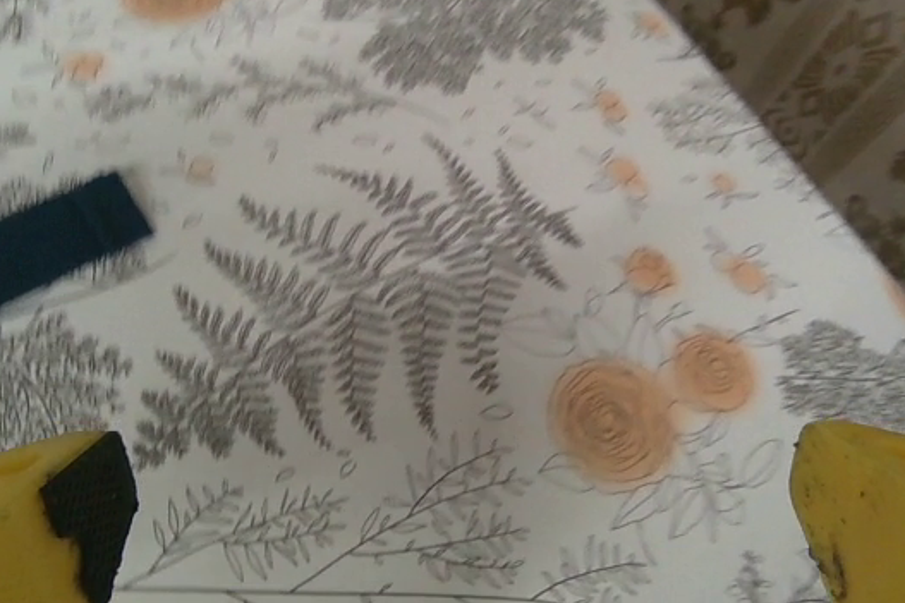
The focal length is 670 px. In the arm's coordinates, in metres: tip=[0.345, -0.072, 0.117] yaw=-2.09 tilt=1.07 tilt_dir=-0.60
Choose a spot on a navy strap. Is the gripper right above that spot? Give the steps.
Navy strap: at (11, 256)
Spot straight below the gripper: (403, 566)
Offset right in the image ~ -0.122 m
Offset up in the image ~ 0.081 m
Image right, in the arm's axes = (cos(yaw), sin(yaw)) = (cos(-2.09), sin(-2.09)) = (-0.496, -0.868)
Image up, in the arm's axes = (-sin(yaw), cos(yaw)) = (0.868, -0.496)
Move = offset right * image right + offset up * image up = -0.122 * (-0.496, -0.868) + 0.081 * (0.868, -0.496) = (0.131, 0.066) m
New position = tip + move = (0.345, -0.072) + (0.131, 0.066) = (0.476, -0.006) m
Length of the move = sqrt(0.131**2 + 0.066**2) = 0.147 m
Lined up (within 0.02 m)? 0.147 >= 0.02, so no
